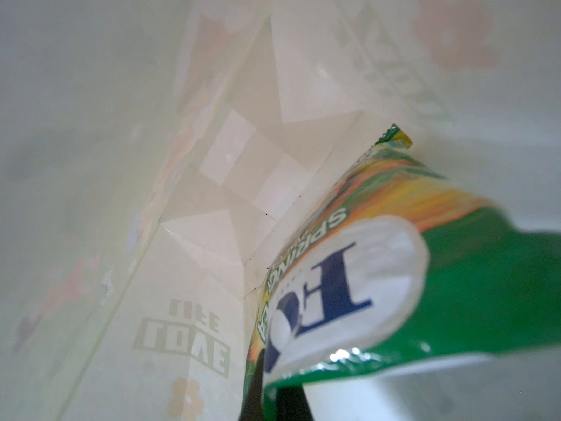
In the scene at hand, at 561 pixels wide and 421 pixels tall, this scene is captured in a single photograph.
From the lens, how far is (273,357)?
6.7 cm

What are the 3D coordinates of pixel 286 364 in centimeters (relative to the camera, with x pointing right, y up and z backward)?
(0.1, -3.9, -6.2)

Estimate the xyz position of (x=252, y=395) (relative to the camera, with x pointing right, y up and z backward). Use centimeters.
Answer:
(-0.8, -5.1, -6.6)

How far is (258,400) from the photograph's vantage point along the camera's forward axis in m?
0.062

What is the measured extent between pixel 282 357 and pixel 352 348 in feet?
0.072

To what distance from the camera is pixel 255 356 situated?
3.72 inches

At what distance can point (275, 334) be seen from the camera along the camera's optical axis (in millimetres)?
72

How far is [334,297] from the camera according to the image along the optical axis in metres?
0.064

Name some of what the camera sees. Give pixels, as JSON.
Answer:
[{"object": "bag", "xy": [187, 255]}]

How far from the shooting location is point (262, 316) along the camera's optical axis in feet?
0.348

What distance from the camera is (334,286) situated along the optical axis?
67 millimetres

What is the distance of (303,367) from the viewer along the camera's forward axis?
0.189 feet
